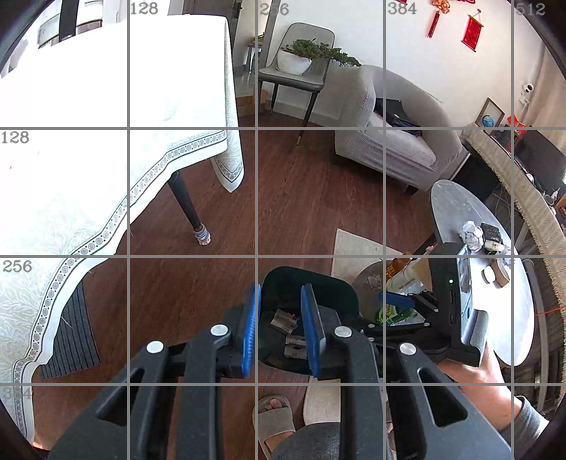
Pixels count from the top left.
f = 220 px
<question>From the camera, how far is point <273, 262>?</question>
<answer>798 millimetres</answer>
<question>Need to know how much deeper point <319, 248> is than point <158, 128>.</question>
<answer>613 millimetres</answer>
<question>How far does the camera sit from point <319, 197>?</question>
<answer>1061 millimetres</answer>
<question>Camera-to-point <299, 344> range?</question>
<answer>618 millimetres</answer>
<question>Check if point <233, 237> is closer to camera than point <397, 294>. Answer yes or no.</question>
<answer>no</answer>
